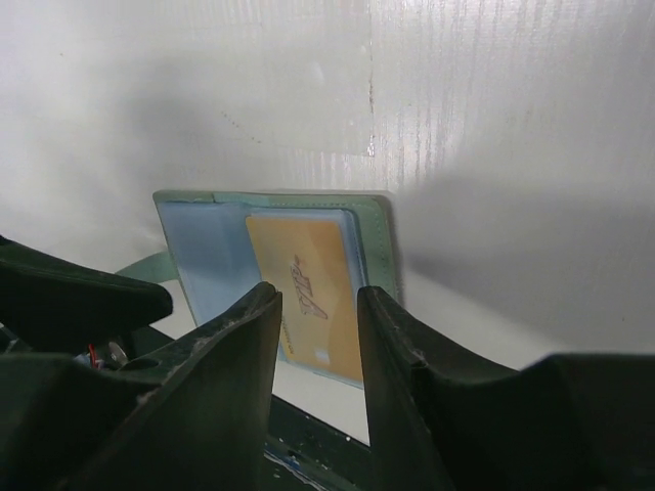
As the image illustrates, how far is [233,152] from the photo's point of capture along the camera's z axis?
0.636 feet

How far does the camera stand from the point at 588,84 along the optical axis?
10.6cm

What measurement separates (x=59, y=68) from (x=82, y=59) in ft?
0.10

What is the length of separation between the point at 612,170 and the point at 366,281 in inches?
3.77

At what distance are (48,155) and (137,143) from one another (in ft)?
0.43

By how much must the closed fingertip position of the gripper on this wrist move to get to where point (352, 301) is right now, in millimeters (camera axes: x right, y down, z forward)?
(15, 8, 32)

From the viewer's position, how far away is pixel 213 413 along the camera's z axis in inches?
2.55

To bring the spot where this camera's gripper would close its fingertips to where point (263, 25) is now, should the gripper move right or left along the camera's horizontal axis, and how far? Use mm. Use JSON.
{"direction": "left", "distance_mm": 21}

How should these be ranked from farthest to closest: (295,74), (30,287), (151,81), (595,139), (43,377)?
(151,81) > (30,287) > (295,74) > (595,139) > (43,377)

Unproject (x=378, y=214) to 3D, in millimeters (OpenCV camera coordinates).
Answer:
(21, -11, 157)

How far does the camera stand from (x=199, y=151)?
0.21 m

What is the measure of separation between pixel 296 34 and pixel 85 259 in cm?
30.3

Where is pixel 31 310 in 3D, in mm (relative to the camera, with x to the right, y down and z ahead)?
(-135, 31, 183)

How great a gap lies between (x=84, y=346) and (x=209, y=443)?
16.9cm

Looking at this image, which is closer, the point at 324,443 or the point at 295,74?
the point at 295,74

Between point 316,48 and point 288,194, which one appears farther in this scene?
point 288,194

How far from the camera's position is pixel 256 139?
0.18 meters

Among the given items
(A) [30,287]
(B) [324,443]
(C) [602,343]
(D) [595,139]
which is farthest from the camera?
(B) [324,443]

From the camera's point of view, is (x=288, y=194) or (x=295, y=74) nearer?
(x=295, y=74)

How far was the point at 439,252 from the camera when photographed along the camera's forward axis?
0.15 meters

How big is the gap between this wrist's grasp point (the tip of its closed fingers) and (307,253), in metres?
0.04

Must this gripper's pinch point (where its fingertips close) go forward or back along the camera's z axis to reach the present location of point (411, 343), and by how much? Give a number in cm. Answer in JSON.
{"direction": "back", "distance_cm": 6.1}

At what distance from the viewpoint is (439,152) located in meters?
0.14

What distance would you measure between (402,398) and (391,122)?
100 mm

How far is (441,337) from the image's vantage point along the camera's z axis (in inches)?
3.67

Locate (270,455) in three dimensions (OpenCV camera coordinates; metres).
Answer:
(-0.041, 0.161, 0.301)

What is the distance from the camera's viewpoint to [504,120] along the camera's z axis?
121mm
